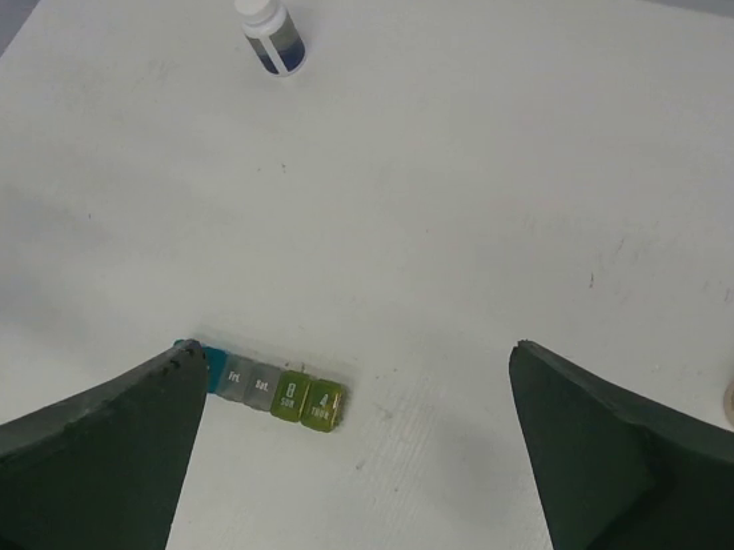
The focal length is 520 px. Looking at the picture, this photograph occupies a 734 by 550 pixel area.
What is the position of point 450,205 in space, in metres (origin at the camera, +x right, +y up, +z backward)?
(0.079, 0.065, -0.489)

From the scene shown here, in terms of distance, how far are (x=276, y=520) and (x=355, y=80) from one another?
1.446 feet

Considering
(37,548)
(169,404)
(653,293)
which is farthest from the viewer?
(653,293)

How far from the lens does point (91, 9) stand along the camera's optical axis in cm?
69.7

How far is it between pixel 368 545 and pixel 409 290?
217 millimetres

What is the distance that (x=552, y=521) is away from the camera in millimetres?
117

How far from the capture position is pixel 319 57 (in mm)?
580

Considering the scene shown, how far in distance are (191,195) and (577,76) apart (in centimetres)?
41.1

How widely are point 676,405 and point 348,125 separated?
15.44 inches

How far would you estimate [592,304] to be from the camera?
0.43m

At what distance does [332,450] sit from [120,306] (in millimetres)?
275

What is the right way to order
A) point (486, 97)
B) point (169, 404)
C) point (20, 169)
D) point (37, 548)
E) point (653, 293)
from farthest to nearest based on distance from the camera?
point (20, 169) → point (486, 97) → point (653, 293) → point (169, 404) → point (37, 548)

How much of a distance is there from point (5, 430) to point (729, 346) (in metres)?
0.47

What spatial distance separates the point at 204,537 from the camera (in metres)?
0.45

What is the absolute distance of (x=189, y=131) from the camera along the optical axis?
591mm

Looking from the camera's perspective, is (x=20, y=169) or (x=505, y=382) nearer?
(x=505, y=382)

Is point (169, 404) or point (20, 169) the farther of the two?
point (20, 169)

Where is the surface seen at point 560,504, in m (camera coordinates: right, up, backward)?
(0.042, -0.050, -0.112)

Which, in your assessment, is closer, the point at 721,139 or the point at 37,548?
the point at 37,548

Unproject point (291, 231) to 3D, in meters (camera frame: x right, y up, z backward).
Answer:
(-0.076, 0.044, -0.520)

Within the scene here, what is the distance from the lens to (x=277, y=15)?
518 millimetres

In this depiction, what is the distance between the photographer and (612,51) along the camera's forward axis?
0.50 metres

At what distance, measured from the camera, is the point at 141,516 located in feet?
0.34
